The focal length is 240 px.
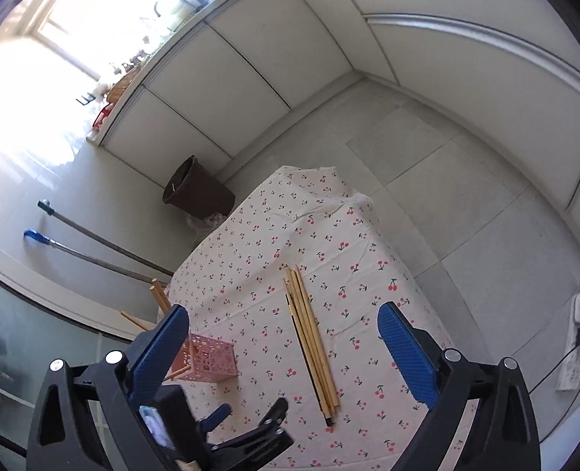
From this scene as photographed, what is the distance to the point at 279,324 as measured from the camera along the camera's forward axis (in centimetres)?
36.6

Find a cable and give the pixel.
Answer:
(550,373)

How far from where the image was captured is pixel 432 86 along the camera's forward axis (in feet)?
1.73

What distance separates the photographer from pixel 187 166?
1.09 meters

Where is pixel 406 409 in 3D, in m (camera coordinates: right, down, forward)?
(0.139, 0.202, 0.198)

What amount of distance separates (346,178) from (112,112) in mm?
1102

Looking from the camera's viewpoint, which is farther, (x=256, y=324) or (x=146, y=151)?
(x=146, y=151)

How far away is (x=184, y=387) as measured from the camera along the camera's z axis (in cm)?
42.1

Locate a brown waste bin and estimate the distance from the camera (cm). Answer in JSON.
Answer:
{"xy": [196, 189], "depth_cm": 97.2}

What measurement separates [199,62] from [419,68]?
2.834 feet

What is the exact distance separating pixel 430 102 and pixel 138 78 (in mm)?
1187

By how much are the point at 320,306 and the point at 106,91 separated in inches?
70.68

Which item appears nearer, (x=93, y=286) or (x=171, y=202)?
(x=93, y=286)

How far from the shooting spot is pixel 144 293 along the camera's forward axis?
747 millimetres

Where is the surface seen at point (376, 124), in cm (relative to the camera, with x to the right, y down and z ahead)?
(34.0, -43.9, 82.1)

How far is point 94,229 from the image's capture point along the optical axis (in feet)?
2.24

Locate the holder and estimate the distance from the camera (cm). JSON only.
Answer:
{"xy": [210, 362], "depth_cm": 33.5}

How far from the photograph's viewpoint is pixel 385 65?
67.2 centimetres

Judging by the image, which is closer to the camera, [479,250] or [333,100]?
[479,250]

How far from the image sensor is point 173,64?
74.3cm
